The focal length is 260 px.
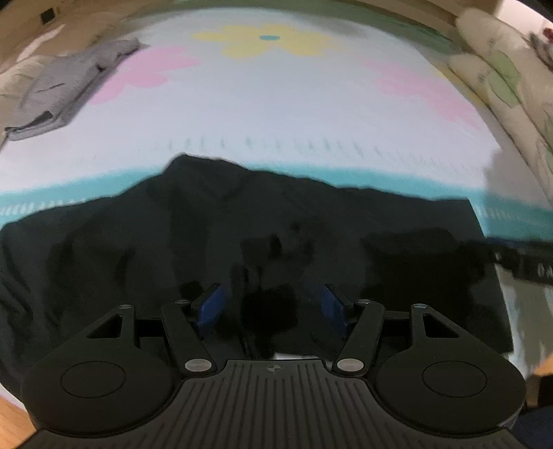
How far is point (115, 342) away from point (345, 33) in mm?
876

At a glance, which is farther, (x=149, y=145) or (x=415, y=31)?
(x=415, y=31)

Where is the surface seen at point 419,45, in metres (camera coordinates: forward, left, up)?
(0.712, -0.557, 0.745)

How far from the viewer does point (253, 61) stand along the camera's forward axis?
0.417 m

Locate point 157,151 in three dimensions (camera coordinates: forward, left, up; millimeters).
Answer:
(281, 144, 100)

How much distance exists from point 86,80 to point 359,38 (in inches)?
28.79

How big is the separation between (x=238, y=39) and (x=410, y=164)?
1.502 feet

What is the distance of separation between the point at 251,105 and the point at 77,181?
0.258 m

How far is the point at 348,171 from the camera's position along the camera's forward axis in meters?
0.312

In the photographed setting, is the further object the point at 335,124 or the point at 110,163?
the point at 335,124

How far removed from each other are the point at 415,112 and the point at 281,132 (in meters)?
0.307

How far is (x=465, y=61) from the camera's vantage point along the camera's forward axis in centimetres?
50.2

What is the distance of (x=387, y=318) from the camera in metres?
0.089

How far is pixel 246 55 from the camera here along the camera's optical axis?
429mm

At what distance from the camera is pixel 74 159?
0.257 metres

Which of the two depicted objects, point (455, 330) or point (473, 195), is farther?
point (473, 195)

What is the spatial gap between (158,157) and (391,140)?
32.9cm

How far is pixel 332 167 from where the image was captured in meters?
0.311

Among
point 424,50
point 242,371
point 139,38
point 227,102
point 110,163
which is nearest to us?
point 242,371

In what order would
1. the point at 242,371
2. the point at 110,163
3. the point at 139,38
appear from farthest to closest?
the point at 139,38 > the point at 110,163 > the point at 242,371

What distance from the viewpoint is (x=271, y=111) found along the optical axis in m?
0.345

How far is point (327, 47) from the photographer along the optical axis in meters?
0.519

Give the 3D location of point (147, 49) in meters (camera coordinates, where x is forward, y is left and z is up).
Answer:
(0.408, 0.281, 0.399)
